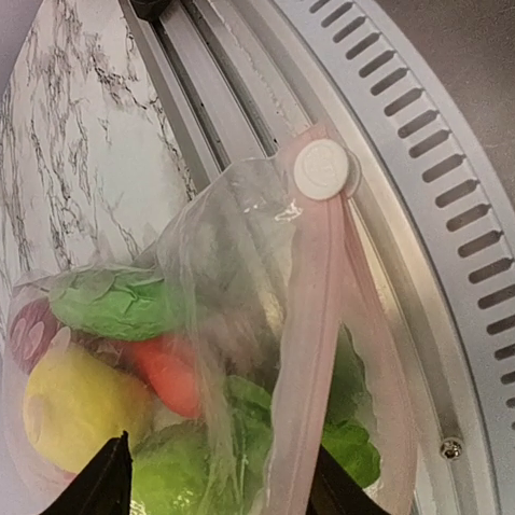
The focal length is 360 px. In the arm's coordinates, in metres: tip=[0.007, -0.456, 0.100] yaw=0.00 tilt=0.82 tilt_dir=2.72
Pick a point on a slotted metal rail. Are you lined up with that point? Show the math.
Slotted metal rail: at (439, 216)
Spot straight below the gripper: (338, 367)
Gap right in the picture ≈ 0.038 m
Gap up in the picture ≈ 0.067 m
Picture right, in the arm's axes = (cos(yaw), sin(yaw)) = (cos(0.00), sin(0.00)) = (1.000, 0.000)
Picture up, in the arm's axes = (-sin(yaw), cos(yaw)) = (0.000, 1.000)
Move = gap right × picture right + gap up × picture up = 0.038 × (1.000, 0.000) + 0.067 × (0.000, 1.000) = (0.038, 0.067) m
New position = tip + move = (0.007, -0.456) + (0.038, 0.067) = (0.045, -0.389) m
Distance to move = √(0.038² + 0.067²) = 0.077 m
Lined up (within 0.02 m)? 0.077 ≥ 0.02, so no
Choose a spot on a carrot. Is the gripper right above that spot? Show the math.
Carrot: at (169, 371)
Spot straight below the gripper: (338, 367)
Gap right in the picture ≈ -0.082 m
Gap up in the picture ≈ -0.014 m
Picture right, in the arm's axes = (cos(yaw), sin(yaw)) = (cos(0.00), sin(0.00)) = (1.000, 0.000)
Picture up, in the arm's axes = (-sin(yaw), cos(yaw)) = (0.000, 1.000)
Move = gap right × picture right + gap up × picture up = -0.082 × (1.000, 0.000) + (-0.014) × (0.000, 1.000) = (-0.082, -0.014) m
New position = tip + move = (0.007, -0.456) + (-0.082, -0.014) = (-0.075, -0.470) m
Distance to move = √((-0.082)² + (-0.014)²) = 0.083 m
Lined up (within 0.02 m)? 0.083 ≥ 0.02, so no
